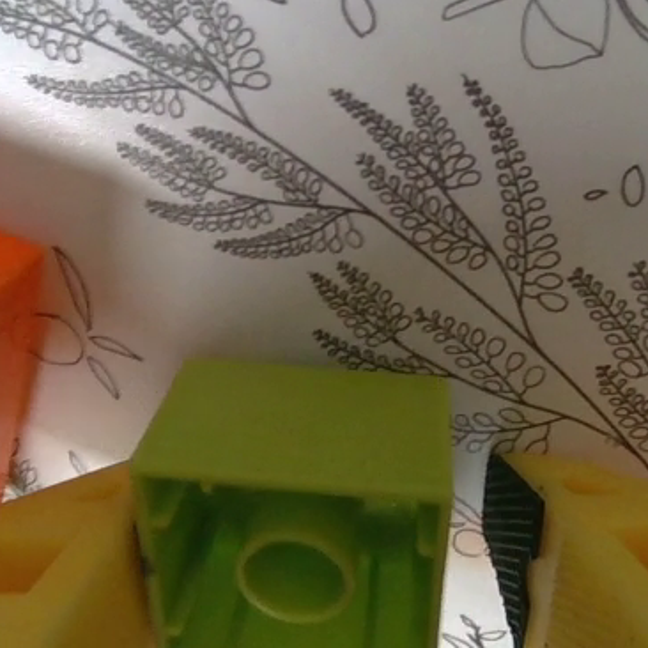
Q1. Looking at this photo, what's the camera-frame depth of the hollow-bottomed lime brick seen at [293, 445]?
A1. It's 73 millimetres away.

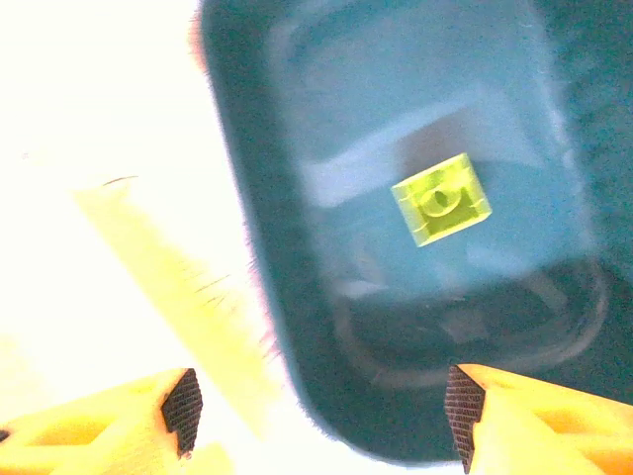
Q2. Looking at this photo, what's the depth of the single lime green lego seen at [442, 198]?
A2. It's 200 millimetres away.

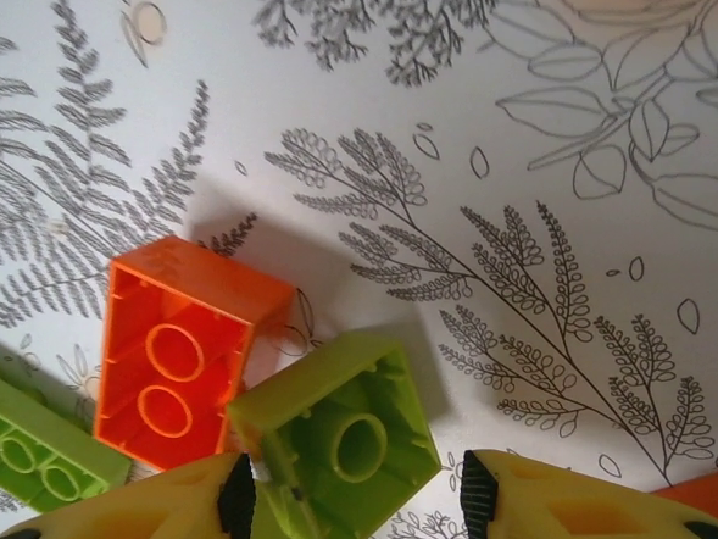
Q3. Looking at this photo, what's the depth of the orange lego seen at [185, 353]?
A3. It's 99 millimetres away.

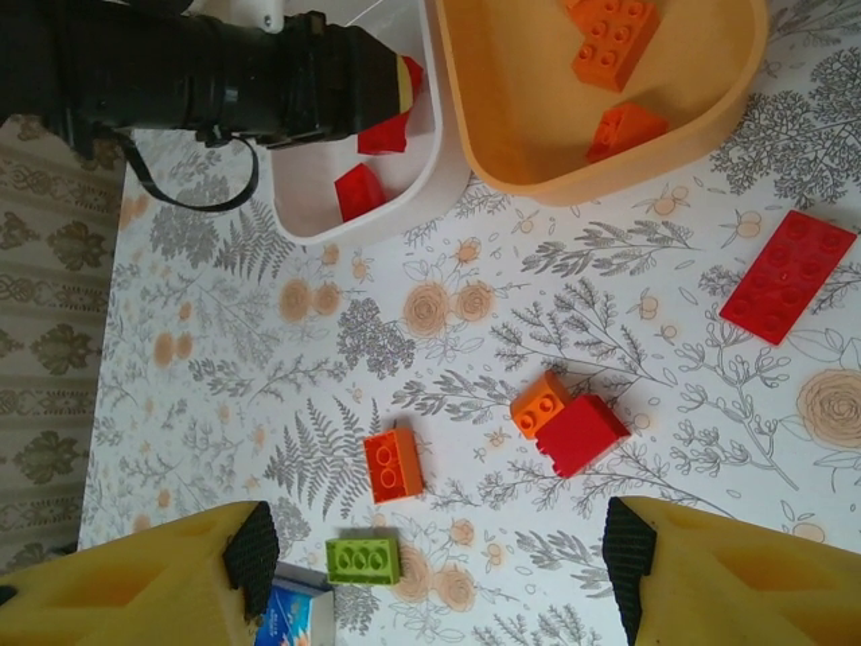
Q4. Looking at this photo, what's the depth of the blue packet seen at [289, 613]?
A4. It's 404 millimetres away.

